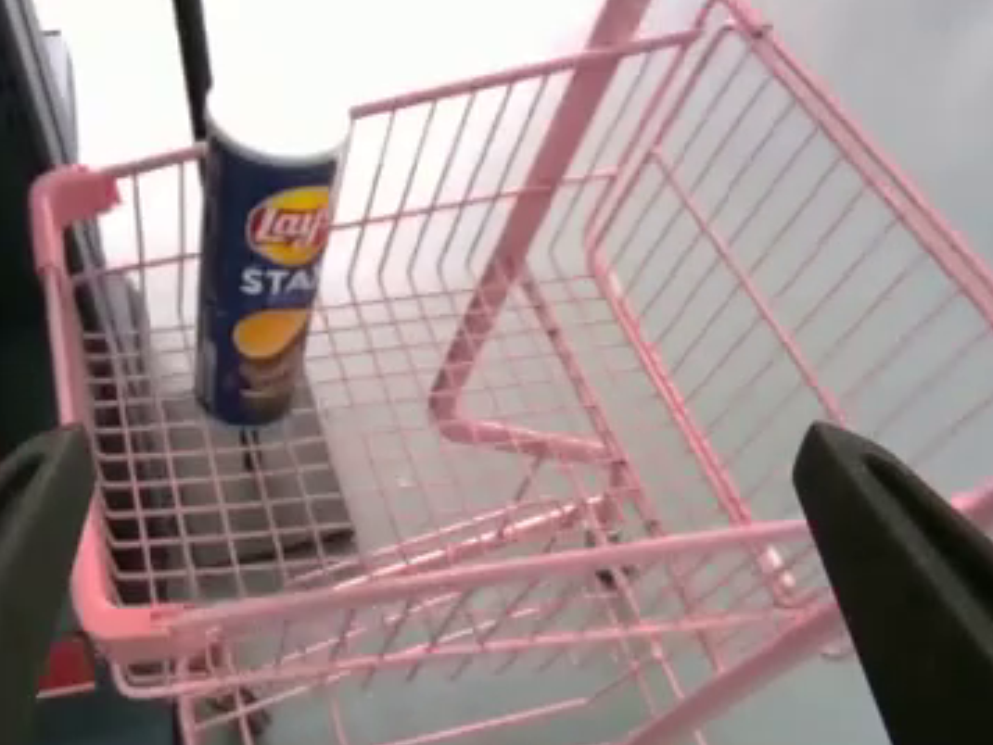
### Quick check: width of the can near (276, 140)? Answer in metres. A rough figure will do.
It measures about 0.06 m.

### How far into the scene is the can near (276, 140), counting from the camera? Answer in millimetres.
422 mm, roughly.

